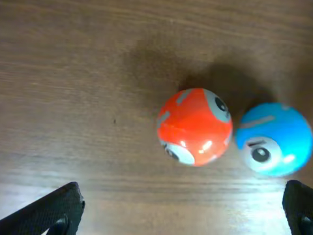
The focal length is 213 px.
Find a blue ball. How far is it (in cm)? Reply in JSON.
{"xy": [275, 138], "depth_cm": 15.0}
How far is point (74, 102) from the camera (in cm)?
19.0
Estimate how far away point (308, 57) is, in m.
0.192
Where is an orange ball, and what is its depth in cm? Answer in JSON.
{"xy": [194, 127], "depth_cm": 14.4}
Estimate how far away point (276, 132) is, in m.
0.151
